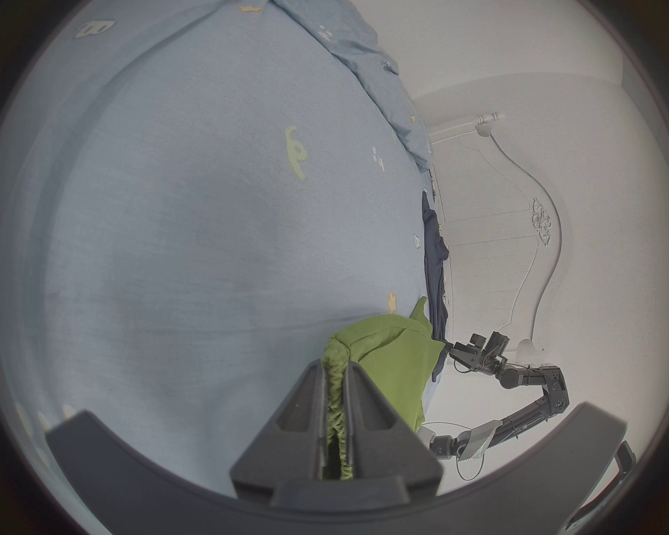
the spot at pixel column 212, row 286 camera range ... 8.0 centimeters
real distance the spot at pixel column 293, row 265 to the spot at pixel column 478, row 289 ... 94.7 centimeters
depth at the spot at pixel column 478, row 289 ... 72.4 centimeters
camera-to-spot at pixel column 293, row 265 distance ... 12.3 centimeters
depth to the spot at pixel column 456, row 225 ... 82.0 centimeters
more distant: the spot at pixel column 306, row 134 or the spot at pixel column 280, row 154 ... the spot at pixel column 306, row 134
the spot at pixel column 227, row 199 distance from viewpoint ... 8.8 centimeters
